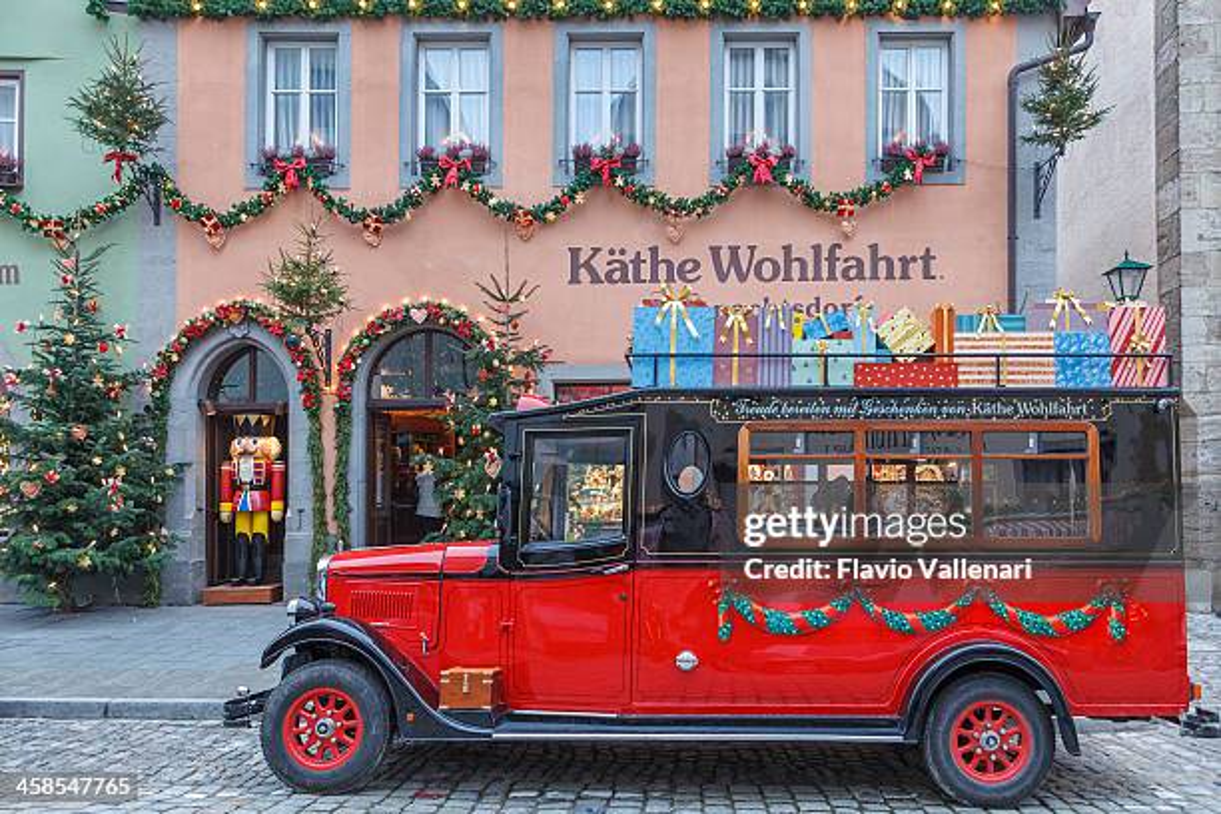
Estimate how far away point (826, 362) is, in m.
6.324
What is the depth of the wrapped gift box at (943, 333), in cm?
655.1
